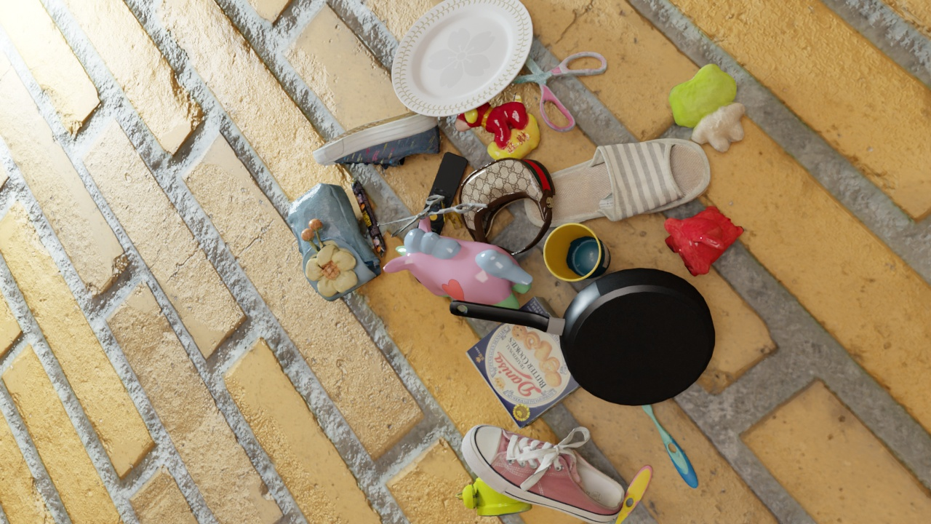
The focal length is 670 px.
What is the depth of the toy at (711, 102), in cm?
92.2
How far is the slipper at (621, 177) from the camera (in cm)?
96.7
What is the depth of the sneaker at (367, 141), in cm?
111.9
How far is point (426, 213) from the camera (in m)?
0.999
